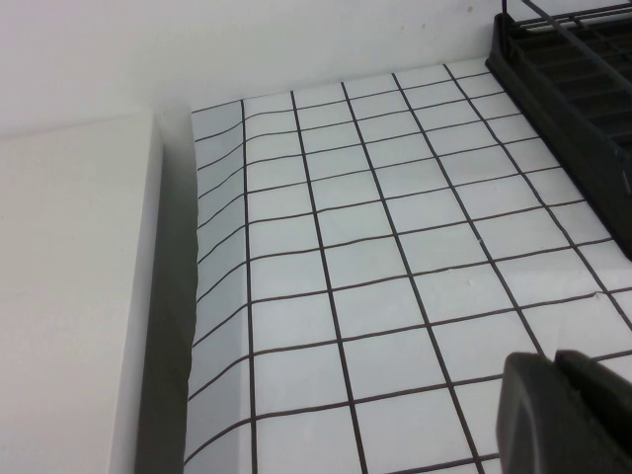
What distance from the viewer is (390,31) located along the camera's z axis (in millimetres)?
463

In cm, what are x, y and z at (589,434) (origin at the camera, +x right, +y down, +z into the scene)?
(3.7, 2.6, 8.3)

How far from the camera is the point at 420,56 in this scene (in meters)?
0.48

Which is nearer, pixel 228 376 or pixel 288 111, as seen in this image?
pixel 228 376

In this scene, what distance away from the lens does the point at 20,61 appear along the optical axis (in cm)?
43.2

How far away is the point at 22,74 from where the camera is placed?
1.436 ft

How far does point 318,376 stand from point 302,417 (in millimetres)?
21

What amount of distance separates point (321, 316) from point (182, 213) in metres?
0.26

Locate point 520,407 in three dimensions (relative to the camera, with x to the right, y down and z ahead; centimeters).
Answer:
(3.4, 2.7, 10.0)

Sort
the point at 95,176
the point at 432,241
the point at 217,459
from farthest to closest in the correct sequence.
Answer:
the point at 95,176 → the point at 432,241 → the point at 217,459

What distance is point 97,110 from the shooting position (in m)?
0.46

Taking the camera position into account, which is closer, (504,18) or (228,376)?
(228,376)

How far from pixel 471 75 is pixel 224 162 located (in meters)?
0.21

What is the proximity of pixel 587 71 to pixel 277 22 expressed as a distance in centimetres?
22.3

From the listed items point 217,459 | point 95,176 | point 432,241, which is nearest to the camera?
point 217,459

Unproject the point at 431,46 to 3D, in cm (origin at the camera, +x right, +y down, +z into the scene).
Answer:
(8.9, -15.5, 47.7)

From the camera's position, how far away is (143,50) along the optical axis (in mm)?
441

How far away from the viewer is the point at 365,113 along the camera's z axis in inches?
17.29

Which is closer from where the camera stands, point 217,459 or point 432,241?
point 217,459

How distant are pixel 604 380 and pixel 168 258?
1.527 feet

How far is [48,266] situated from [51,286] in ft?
0.06

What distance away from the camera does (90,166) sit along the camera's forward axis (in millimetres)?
421

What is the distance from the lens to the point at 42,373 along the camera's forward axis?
27.7 cm
